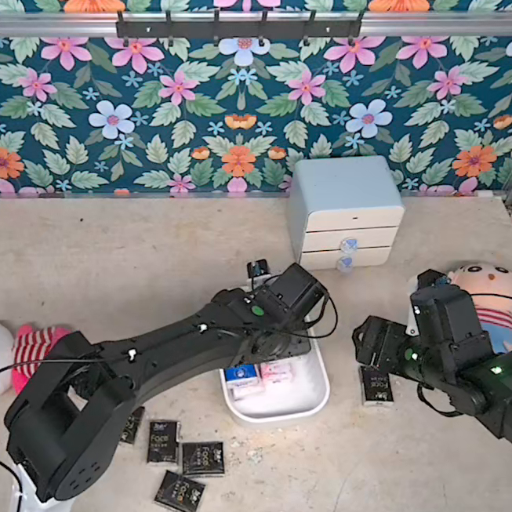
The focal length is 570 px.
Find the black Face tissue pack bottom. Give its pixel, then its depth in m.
(177, 491), 0.825 m
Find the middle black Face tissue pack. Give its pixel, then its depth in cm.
(161, 448), 86.7 cm
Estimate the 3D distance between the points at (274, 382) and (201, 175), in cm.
48.8
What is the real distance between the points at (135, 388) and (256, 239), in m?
0.677
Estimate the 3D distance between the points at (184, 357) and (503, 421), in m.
0.322
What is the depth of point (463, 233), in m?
1.165
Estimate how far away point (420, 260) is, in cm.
114.1
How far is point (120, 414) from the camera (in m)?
0.486
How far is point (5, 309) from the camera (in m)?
1.051
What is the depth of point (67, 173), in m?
1.224
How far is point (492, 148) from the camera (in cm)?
117.6
